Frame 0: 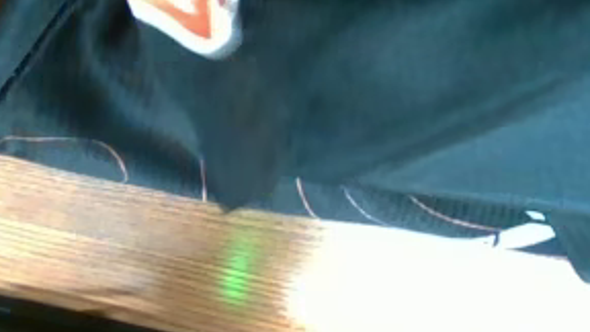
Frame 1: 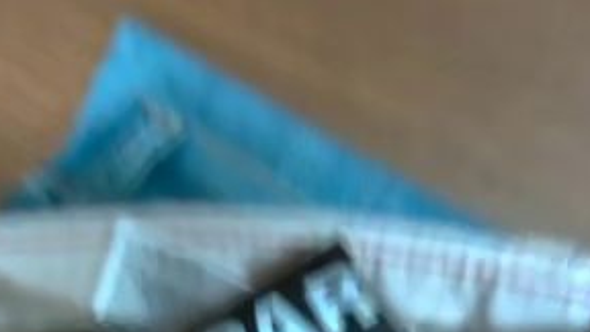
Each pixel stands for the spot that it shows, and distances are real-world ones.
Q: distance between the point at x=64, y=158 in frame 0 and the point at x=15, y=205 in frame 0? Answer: 7.7 cm
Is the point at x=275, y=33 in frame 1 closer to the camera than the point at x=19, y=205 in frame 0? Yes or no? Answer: no
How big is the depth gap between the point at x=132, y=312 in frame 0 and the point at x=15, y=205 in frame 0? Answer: 6.9 cm
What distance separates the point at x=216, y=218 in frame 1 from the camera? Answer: 15.4 cm
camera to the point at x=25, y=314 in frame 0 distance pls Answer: 29.7 cm
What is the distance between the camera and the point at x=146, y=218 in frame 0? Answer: 21.0 cm
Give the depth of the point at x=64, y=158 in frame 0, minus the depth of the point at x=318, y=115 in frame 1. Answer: -10.0 cm
